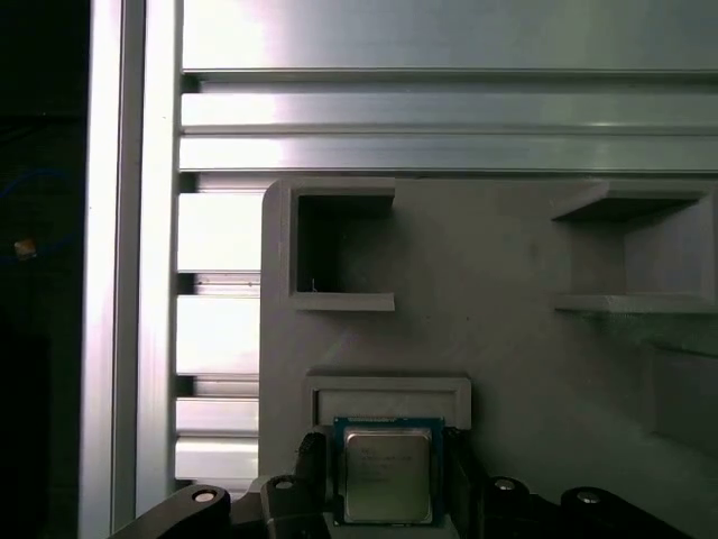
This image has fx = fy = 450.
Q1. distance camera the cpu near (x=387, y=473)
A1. about 0.147 m

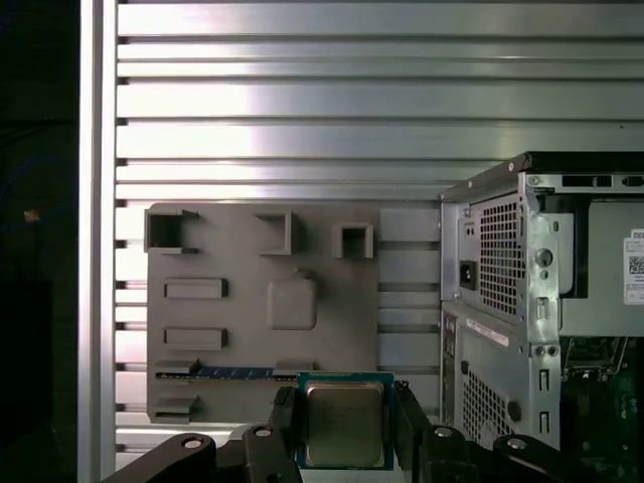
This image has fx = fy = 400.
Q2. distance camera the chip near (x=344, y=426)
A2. about 0.146 m

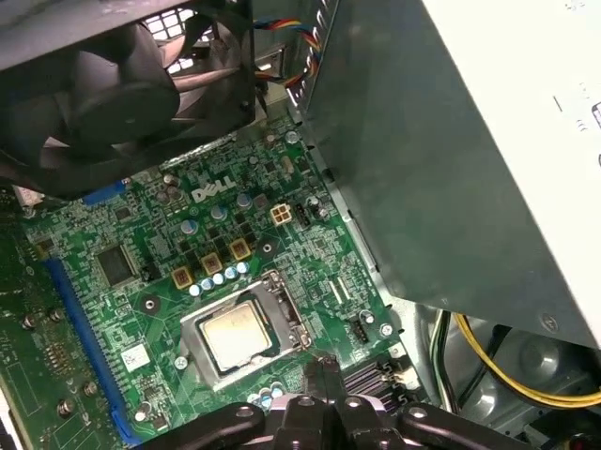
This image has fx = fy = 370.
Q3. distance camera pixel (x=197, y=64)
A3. about 0.162 m

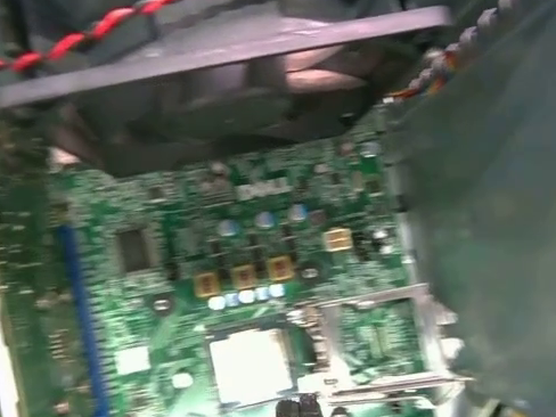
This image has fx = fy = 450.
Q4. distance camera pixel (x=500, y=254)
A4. about 0.160 m

